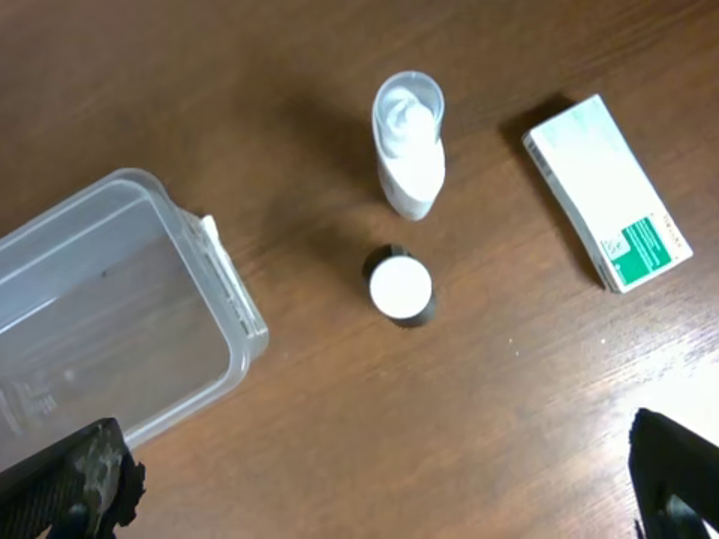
(1) what depth is the small white-and-green box seen at (608, 213) at
[cm]
Solution: 31.0 cm.
(2) Estimate how far from the lens the white bottle seen at (409, 150) is. [cm]
Solution: Roughly 23.3 cm from the viewpoint.
(3) Camera-wise, the white cap seen at (399, 288) or pixel (66, 413), which is closer?
Solution: The white cap seen at (399, 288) is nearer the lens.
(4) Pixel (662, 391) is how far from the camera in cm?
Solution: Close to 33.2 cm.
(5) Pixel (210, 289) — depth in cm?
Solution: The depth is 25.6 cm.
(6) How far back from the lens is pixel (155, 502) in cm?
Solution: 35.3 cm or so.
(7) Kindly provide the distance between the white cap seen at (399, 288) and pixel (662, 391). [cm]
Solution: Estimated: 22.5 cm.
(8) I want to know how far pixel (149, 60) is from the camera. [cm]
Solution: About 36.3 cm from the camera.
